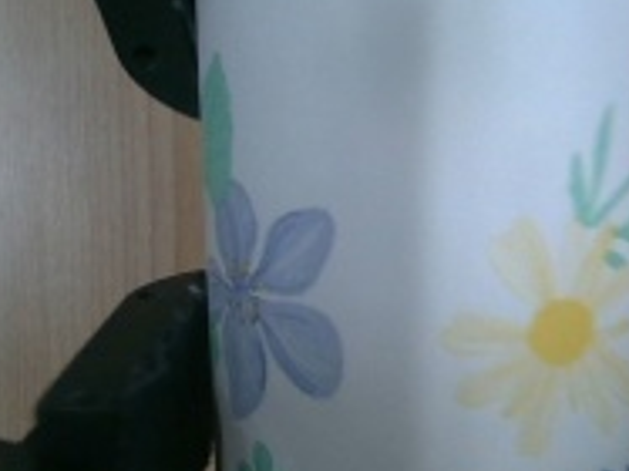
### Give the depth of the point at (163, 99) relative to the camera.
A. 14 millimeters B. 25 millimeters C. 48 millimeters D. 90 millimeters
D

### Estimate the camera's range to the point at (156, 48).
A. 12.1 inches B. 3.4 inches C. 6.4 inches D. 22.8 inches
B

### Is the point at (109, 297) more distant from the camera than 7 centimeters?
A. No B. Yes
B

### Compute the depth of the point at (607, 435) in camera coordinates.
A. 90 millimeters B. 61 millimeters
B

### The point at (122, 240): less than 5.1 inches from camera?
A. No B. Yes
A

